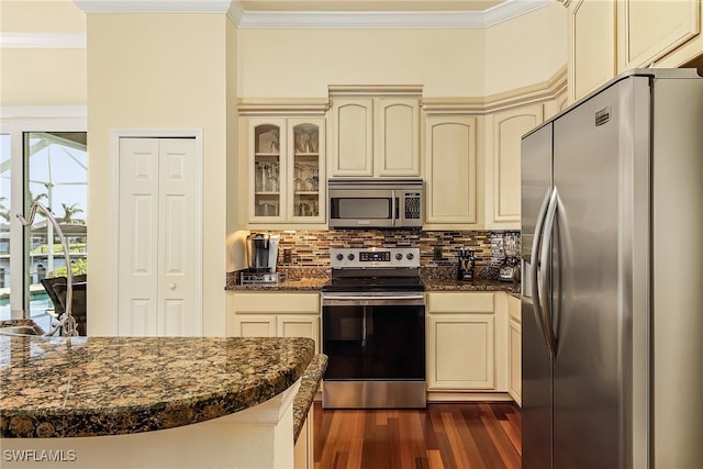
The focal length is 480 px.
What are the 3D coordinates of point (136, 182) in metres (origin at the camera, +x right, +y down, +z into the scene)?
(-1.54, -0.37, 3.43)

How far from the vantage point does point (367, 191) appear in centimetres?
366

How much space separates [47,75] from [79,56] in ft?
1.03

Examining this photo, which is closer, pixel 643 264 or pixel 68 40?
pixel 643 264

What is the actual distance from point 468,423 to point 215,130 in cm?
266

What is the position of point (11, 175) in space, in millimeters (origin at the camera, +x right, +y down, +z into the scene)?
(-2928, -511, 4125)

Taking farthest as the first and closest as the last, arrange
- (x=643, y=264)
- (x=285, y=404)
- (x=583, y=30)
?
(x=583, y=30)
(x=643, y=264)
(x=285, y=404)

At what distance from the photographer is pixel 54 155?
13.7 feet

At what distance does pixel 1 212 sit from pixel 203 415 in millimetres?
4528

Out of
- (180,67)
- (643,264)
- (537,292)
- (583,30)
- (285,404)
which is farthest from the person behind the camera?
(180,67)

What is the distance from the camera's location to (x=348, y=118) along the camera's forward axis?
3723mm

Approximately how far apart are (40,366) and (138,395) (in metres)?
0.24

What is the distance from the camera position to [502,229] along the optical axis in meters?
3.53

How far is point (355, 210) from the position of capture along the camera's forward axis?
3.68 m

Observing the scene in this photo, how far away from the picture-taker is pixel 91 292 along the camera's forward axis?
136 inches

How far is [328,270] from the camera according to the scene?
4004 millimetres

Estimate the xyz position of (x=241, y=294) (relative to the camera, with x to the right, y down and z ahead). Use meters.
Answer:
(-0.80, 0.44, 3.46)

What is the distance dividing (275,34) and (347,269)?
193cm

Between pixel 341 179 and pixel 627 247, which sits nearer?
pixel 627 247

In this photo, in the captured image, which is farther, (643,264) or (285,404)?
(643,264)

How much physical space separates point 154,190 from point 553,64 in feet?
9.50

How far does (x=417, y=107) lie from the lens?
3.72m

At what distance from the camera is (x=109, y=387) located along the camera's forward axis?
64 cm
